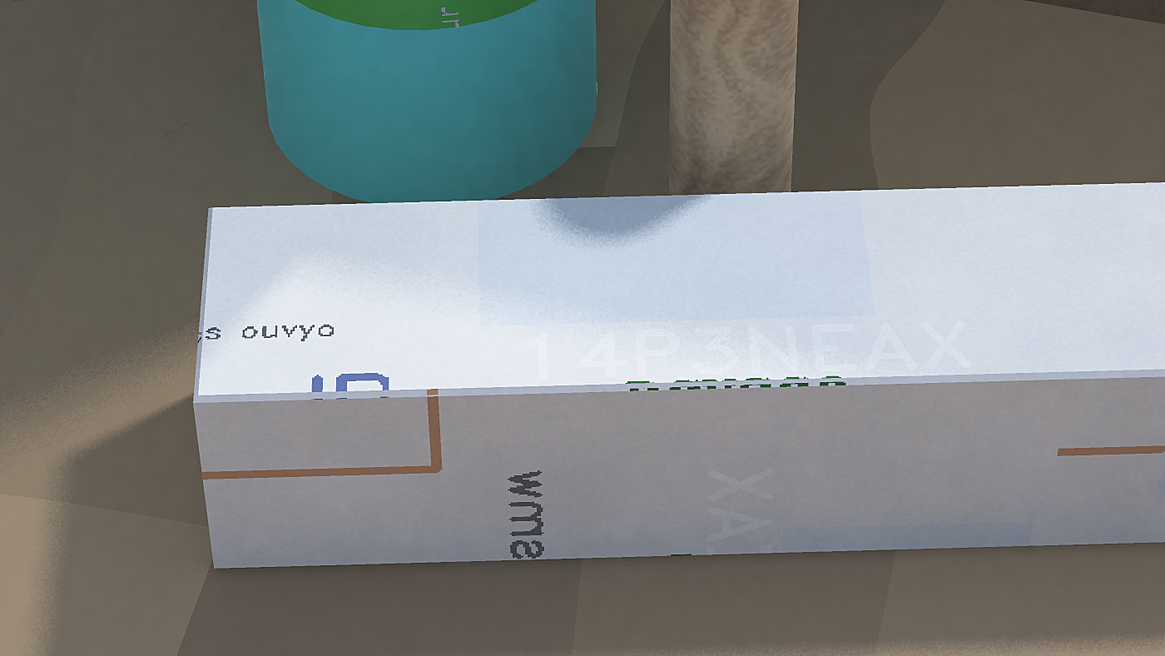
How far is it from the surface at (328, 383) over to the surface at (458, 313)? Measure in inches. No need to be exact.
1 inch
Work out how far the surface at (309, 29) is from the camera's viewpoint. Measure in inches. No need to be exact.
23 inches
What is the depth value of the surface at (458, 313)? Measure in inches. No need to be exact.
21 inches
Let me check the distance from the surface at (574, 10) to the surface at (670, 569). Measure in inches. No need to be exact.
4 inches
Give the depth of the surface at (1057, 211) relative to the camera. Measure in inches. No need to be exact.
21 inches
